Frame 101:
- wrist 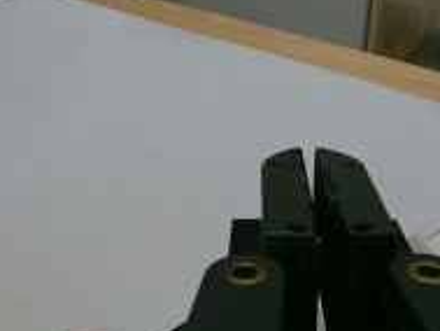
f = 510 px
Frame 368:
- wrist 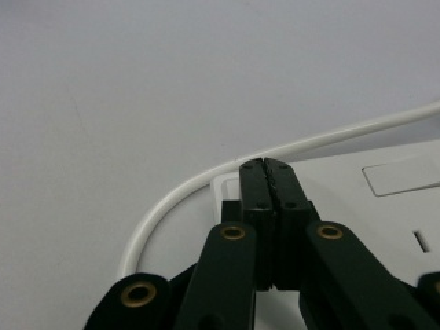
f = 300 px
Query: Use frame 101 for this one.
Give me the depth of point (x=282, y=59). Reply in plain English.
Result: That's 0.440 metres.
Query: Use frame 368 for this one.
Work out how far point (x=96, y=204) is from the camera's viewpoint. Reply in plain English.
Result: Estimated at 0.148 metres.
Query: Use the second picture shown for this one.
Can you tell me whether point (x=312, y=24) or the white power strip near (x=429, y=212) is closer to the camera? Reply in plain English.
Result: Should be the white power strip near (x=429, y=212).
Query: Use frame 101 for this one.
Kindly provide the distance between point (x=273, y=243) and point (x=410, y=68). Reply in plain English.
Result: Approximately 0.426 metres.
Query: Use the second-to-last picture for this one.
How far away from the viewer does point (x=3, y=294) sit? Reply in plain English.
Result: Estimated at 0.251 metres.
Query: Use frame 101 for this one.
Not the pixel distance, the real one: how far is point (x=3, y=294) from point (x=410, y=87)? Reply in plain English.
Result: Somewhere around 0.339 metres.
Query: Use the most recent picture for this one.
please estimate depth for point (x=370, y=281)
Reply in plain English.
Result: Roughly 0.052 metres from the viewpoint.
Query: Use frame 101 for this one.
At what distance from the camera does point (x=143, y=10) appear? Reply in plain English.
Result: About 0.602 metres from the camera.
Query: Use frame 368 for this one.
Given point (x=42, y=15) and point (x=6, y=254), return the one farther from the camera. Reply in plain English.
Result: Point (x=42, y=15) is the farther one.
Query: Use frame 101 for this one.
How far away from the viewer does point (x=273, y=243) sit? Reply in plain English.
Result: Approximately 0.075 metres.
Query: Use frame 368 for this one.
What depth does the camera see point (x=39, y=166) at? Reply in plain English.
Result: Somewhere near 0.164 metres.
